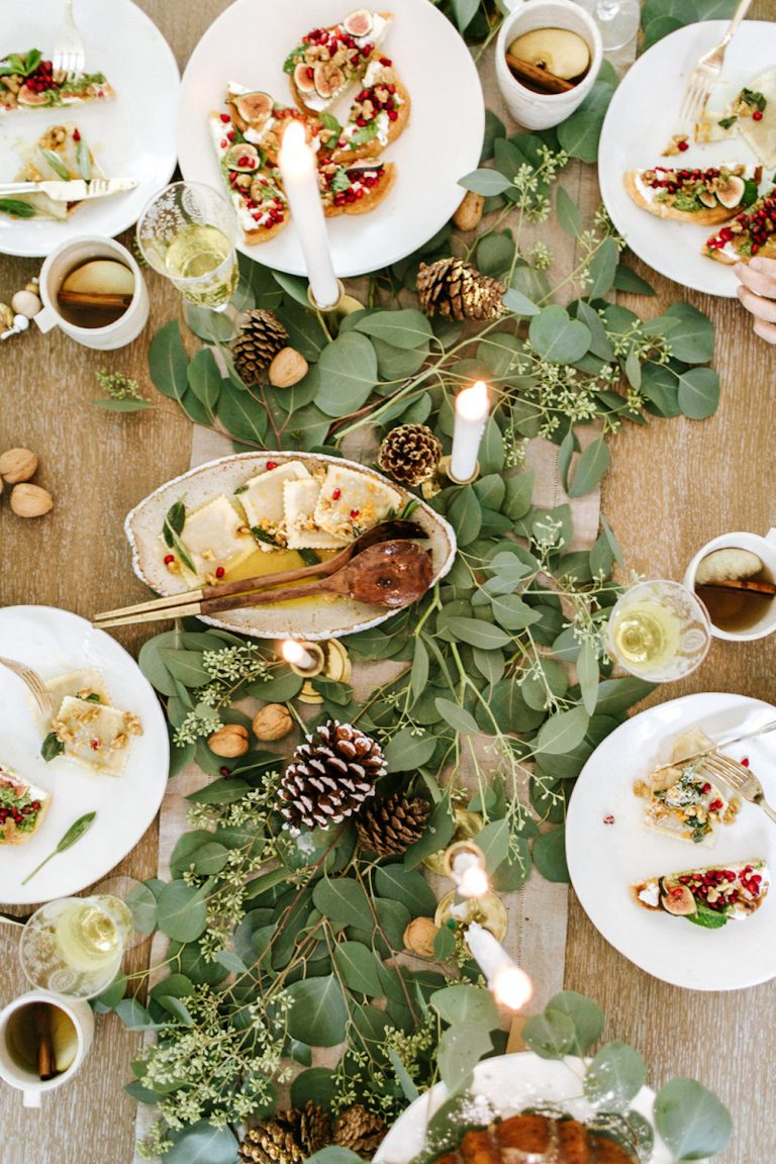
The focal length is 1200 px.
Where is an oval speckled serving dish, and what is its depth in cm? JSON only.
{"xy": [281, 614], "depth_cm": 107.8}
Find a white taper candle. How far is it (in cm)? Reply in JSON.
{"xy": [308, 212], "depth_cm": 95.0}
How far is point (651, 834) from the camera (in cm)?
107.5
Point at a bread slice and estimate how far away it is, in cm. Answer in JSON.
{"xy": [693, 192], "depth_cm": 107.6}
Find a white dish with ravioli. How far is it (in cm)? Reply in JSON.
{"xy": [264, 521], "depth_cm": 107.6}
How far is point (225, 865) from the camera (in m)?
1.082
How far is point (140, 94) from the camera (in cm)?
109.1
